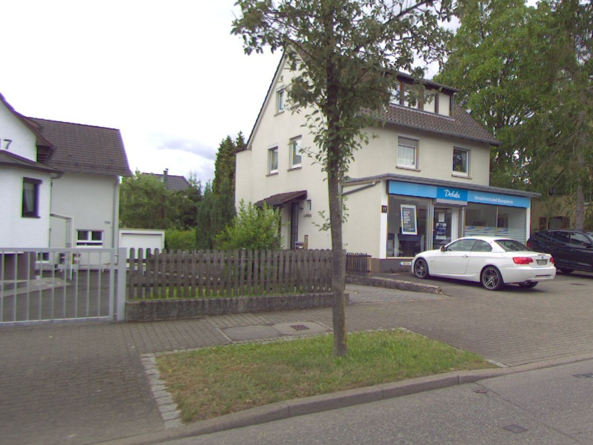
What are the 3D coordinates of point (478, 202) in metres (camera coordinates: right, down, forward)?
(7.28, -0.80, 18.31)

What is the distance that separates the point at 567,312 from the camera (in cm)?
876

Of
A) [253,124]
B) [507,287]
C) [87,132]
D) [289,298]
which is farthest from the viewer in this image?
[87,132]

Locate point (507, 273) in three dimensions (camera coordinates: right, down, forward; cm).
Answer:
(544, 126, 1164)

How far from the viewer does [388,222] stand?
1902 cm

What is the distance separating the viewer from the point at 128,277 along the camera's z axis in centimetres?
808

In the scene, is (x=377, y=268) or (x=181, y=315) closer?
(x=181, y=315)

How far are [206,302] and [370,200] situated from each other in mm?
8901

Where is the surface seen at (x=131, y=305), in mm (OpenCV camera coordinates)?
(-2614, 1279, 8059)

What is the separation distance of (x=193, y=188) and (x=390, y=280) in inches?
1418

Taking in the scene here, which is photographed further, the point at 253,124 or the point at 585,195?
the point at 253,124

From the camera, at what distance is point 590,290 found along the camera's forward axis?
38.9 ft

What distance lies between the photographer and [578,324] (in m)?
7.73

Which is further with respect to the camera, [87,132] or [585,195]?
[87,132]

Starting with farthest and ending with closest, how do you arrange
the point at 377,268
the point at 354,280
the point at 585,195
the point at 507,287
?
the point at 585,195, the point at 377,268, the point at 354,280, the point at 507,287

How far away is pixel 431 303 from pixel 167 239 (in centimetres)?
2774

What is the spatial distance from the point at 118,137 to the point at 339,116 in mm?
34388

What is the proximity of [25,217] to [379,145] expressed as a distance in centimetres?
1233

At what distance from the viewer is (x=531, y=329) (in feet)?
24.5

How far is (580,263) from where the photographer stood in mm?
15385

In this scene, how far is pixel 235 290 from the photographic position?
31.3ft

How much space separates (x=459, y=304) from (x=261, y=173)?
1574cm

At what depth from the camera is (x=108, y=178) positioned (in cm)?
3364
